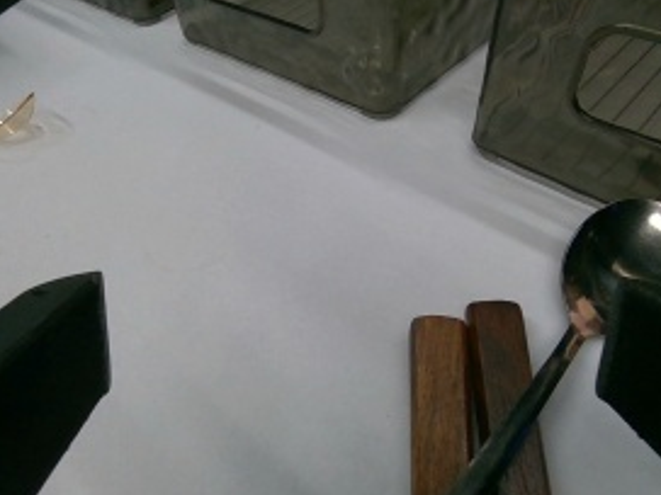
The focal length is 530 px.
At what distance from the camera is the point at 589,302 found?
161mm

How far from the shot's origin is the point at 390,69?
220 millimetres

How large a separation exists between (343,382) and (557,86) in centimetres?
11.8

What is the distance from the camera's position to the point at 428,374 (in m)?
0.144

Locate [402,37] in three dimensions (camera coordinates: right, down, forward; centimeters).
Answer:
(2.8, -8.4, 21.4)

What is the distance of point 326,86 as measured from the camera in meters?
0.245

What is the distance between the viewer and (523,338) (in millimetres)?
151

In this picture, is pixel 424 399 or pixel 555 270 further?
pixel 555 270

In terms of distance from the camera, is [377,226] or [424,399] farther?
[377,226]

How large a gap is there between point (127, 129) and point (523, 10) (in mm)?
177

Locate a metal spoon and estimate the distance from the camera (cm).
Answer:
[630, 246], 16.5 cm

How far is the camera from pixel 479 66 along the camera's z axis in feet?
0.852

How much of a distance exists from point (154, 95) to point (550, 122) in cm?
18.7

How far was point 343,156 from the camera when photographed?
222 millimetres

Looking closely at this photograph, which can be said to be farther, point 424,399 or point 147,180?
point 147,180

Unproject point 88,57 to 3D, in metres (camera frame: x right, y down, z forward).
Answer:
(-0.141, -0.112, 0.300)

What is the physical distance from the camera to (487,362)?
0.146 m

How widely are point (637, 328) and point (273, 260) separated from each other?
12.3 cm
